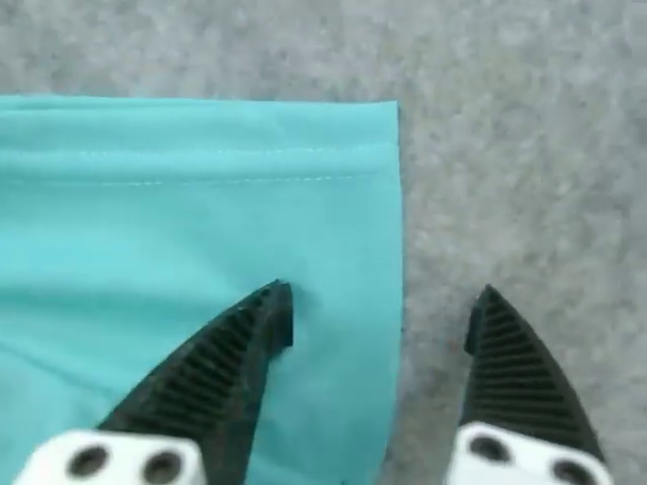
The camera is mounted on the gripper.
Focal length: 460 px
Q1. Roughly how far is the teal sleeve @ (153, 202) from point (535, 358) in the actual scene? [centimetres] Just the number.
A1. 9.2

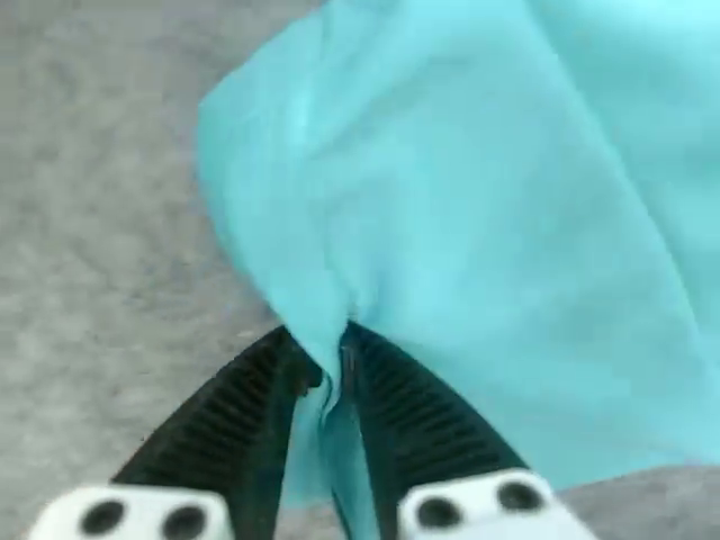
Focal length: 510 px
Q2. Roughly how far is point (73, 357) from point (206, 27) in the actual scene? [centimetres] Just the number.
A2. 7.4

